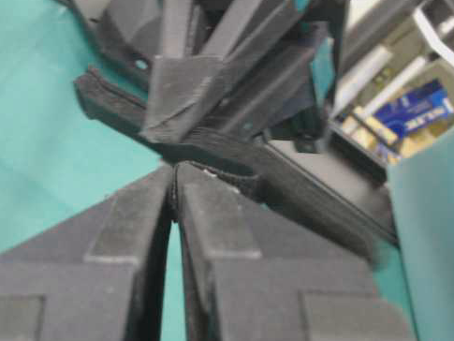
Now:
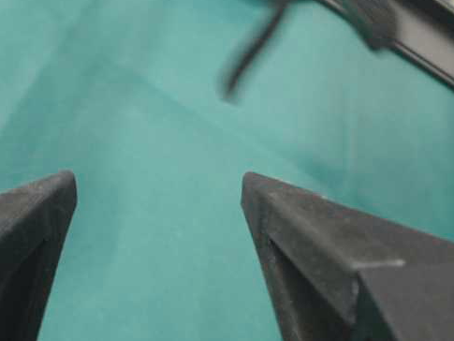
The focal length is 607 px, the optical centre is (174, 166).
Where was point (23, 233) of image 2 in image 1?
on the gripper
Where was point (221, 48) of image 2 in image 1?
[118, 155]
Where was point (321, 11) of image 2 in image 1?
hidden
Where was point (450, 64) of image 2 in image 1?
[340, 183]
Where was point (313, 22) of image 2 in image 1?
hidden
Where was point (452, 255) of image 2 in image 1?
on the gripper
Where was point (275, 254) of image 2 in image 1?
on the gripper
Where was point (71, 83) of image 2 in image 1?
out of view
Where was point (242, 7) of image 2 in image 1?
hidden
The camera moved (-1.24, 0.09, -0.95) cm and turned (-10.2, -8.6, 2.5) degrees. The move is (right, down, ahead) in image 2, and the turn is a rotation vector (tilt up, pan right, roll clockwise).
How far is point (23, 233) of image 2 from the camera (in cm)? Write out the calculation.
In image 1: it moves with the camera, so can't triangulate
Depth ≈ 10.9 cm
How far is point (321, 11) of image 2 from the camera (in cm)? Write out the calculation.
In image 1: hidden, so can't triangulate
Depth ≈ 63.2 cm
